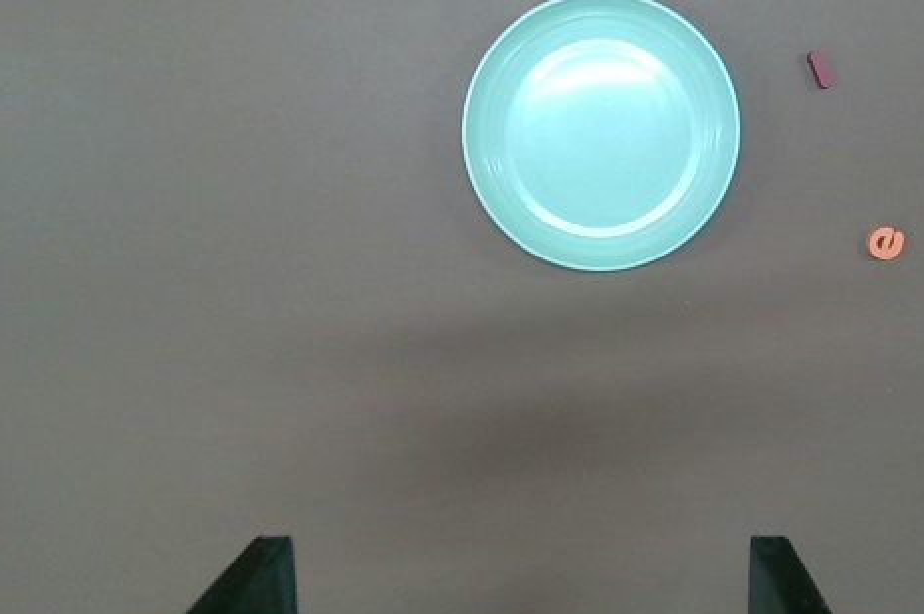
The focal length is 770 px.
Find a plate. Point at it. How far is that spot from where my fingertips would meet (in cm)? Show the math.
Where the fingertips would meet: at (525, 552), depth ≈ 16.4 cm
Plate: at (599, 119), depth ≈ 56.3 cm
Forward = object depth - fingertip depth = 56.3 - 16.4 = 39.9 cm
Right of the fingertips ≈ 3.0 cm
Down from the fingertips ≈ -16.7 cm
Total distance = sqrt(forward^2 + right^2 + down^2) = sqrt(39.9^2 + 3.0^2 + (-16.7)^2) = 43.4 cm
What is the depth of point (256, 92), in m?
0.561
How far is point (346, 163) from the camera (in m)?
0.570
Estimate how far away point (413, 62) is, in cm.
56.0
